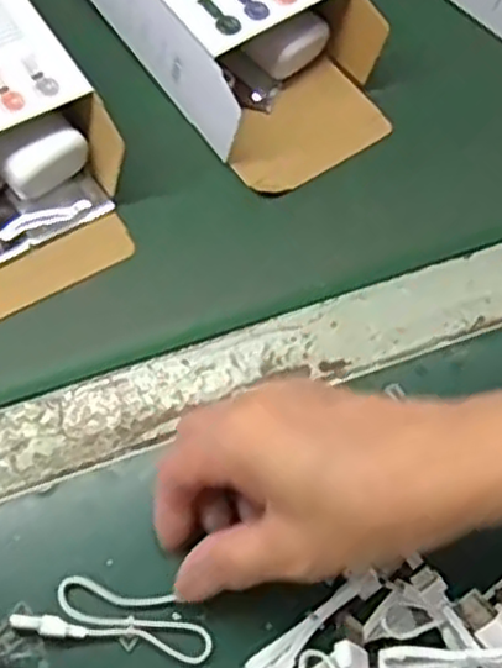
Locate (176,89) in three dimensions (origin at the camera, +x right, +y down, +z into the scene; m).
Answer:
(-0.042, -0.138, 0.466)

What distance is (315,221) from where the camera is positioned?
0.478 meters

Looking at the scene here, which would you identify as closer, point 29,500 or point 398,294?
point 29,500

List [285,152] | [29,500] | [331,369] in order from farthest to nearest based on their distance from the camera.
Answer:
[285,152] → [331,369] → [29,500]

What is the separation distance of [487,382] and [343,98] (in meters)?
0.187

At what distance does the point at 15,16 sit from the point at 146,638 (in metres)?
0.310

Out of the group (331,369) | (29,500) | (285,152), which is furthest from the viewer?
(285,152)

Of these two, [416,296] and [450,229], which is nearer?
[416,296]

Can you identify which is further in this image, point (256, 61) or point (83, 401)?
point (256, 61)

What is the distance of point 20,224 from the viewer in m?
0.431

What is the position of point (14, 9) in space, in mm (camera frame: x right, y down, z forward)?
(-123, -170, 426)

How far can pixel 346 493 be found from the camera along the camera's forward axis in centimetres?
28.3

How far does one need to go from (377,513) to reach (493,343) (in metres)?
0.169

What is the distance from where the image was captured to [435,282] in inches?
17.07

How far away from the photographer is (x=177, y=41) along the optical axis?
44.5cm

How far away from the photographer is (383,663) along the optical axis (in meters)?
0.332

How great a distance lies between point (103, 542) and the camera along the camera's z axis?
1.160 feet

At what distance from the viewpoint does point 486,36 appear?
1.695 ft

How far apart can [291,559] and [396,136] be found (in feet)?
0.946

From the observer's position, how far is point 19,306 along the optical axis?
41.1 cm

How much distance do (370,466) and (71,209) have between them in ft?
0.749

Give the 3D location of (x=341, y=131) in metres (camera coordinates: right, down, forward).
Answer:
(0.051, -0.114, 0.473)

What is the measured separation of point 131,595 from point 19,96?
0.788 ft
